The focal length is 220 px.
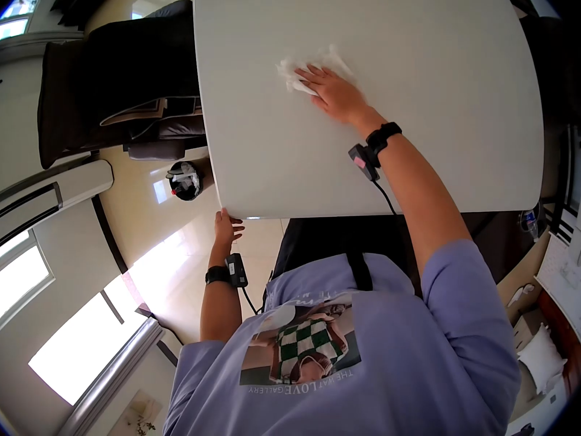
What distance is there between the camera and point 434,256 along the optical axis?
210 millimetres

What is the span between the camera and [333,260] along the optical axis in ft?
1.409

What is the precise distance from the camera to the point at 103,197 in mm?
1713

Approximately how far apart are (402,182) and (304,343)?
0.246 meters

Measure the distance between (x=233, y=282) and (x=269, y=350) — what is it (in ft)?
0.758

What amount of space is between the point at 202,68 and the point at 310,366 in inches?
24.32

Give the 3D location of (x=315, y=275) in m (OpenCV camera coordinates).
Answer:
(0.048, 0.108, 0.408)

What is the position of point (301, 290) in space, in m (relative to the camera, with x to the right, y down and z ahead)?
(0.021, 0.131, 0.389)

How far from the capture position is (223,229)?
52.2 centimetres

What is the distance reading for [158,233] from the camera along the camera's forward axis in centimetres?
219.2

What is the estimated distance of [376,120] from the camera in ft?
1.103

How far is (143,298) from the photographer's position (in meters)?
2.307

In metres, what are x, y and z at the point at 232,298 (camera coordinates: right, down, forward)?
(-0.117, 0.164, 0.422)

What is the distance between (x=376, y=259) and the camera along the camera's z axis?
404 mm

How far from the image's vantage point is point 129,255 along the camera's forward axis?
79.57 inches

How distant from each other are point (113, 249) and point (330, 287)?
2624 mm
